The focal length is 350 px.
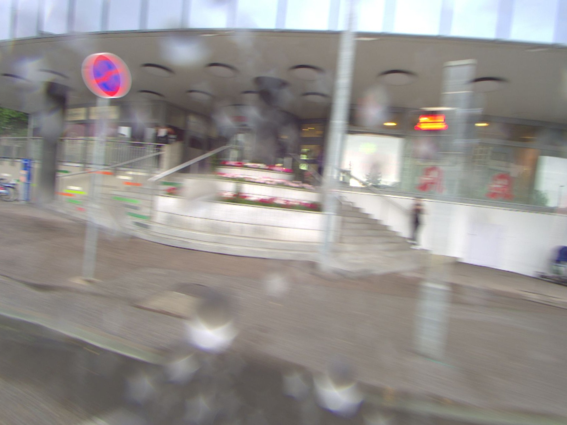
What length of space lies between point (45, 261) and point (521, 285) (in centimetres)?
1105

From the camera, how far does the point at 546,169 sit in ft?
40.7

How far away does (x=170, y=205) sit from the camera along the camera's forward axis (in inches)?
358

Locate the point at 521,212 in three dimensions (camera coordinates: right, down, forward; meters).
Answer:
(8.57, -0.01, 12.42)

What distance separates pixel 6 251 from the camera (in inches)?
250

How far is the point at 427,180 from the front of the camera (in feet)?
41.3

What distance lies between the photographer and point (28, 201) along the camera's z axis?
49.7 ft

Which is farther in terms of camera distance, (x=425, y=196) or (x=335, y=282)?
(x=425, y=196)

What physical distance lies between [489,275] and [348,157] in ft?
19.5

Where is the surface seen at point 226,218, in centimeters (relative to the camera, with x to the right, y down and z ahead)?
(-136, 14, 842)

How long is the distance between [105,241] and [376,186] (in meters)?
9.10

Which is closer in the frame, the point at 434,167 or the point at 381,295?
the point at 434,167

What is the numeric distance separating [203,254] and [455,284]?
19.5ft

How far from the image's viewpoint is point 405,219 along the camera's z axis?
12.6 m

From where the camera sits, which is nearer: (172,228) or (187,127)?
(172,228)

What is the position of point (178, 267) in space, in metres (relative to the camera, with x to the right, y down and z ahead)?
(-1.97, 0.99, 6.58)

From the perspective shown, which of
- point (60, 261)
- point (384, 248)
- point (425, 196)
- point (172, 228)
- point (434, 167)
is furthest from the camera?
point (425, 196)

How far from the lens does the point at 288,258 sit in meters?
7.87

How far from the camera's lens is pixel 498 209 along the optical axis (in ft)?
40.8

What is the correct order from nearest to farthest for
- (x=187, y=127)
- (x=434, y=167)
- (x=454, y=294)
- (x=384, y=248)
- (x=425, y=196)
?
(x=434, y=167)
(x=454, y=294)
(x=384, y=248)
(x=425, y=196)
(x=187, y=127)

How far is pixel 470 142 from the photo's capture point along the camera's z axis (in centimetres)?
363

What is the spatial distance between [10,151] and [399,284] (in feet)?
62.5

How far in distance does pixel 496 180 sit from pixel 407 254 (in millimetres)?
4623
